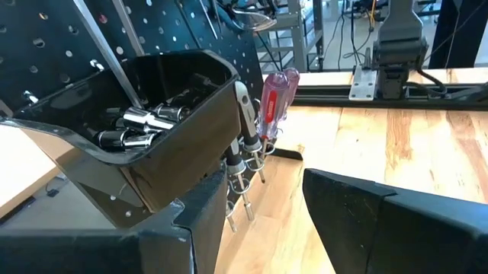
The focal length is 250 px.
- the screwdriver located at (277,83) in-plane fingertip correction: Right: 2.3 cm, up: 2.2 cm.
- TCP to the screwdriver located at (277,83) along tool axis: 17.4 cm.
